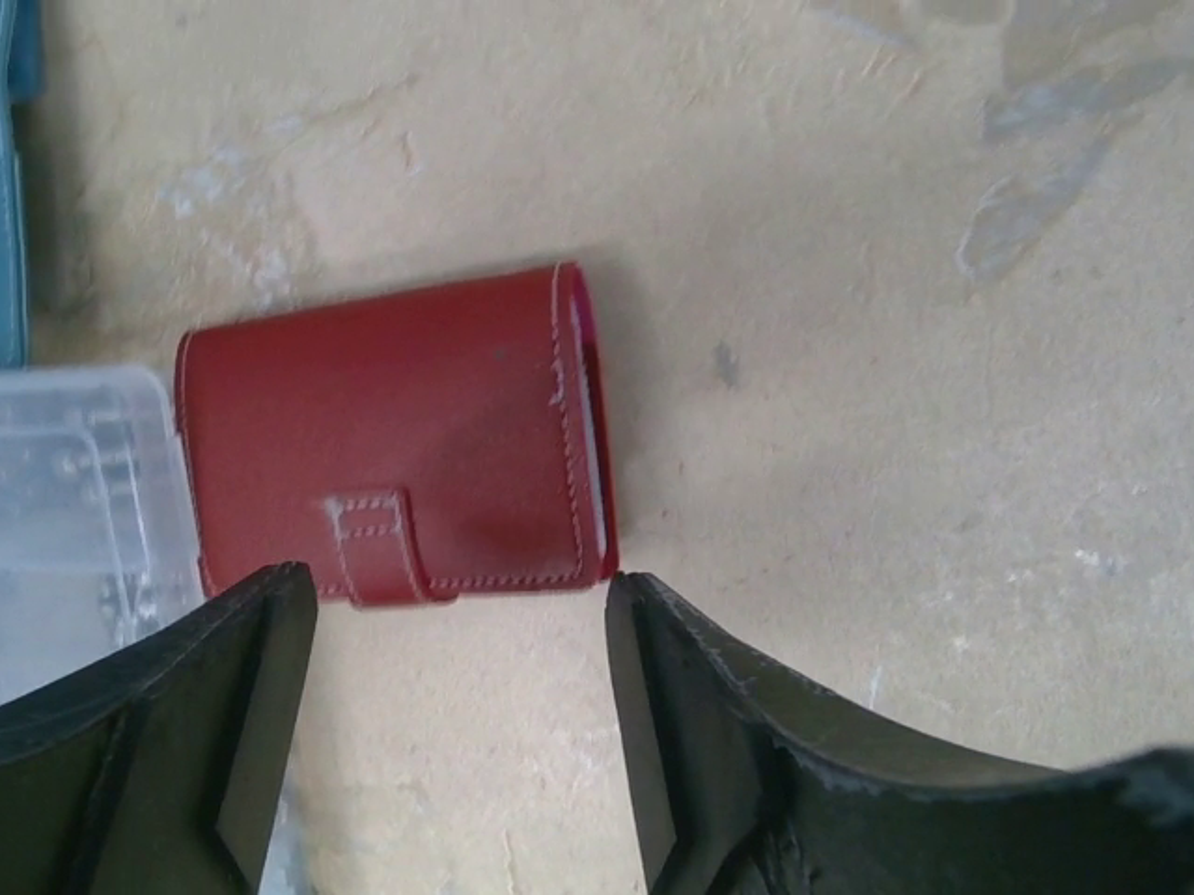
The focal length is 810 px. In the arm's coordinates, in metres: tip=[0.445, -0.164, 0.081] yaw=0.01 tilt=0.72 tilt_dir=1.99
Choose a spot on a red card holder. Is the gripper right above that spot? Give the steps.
Red card holder: pixel (392, 414)
Where the gripper would land: (511, 538)
Gap right in the picture ≈ -0.029 m
Gap up in the picture ≈ 0.026 m
Picture right, in the arm's axes = (cos(yaw), sin(yaw)) = (cos(0.01), sin(0.01)) = (1.000, 0.010)
Picture up, in the arm's axes = (-sin(yaw), cos(yaw)) = (-0.010, 1.000)
Move = gap right · picture right + gap up · picture up = -0.029 · (1.000, 0.010) + 0.026 · (-0.010, 1.000) = (-0.029, 0.026) m
Goal = tip + move = (0.445, -0.164) + (-0.029, 0.026) = (0.416, -0.138) m
Length of the move = √((-0.029)² + 0.026²) = 0.039 m
Lined up (within 0.02 m)? 0.039 ≥ 0.02, so no
